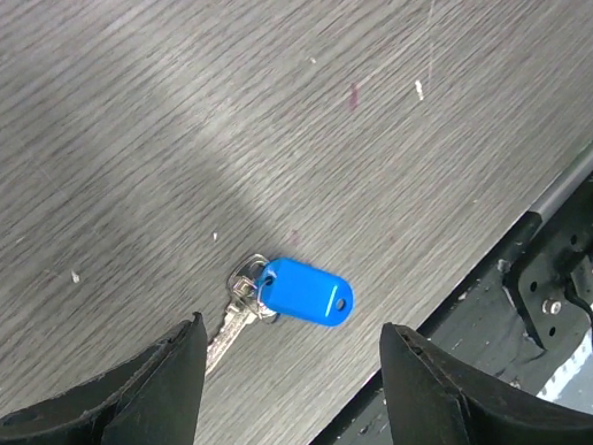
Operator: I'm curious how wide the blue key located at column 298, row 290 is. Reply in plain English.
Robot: roughly 21 mm
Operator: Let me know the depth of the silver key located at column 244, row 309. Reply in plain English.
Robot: I'd say 180 mm.
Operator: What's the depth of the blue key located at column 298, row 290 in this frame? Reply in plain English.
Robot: 184 mm or so.
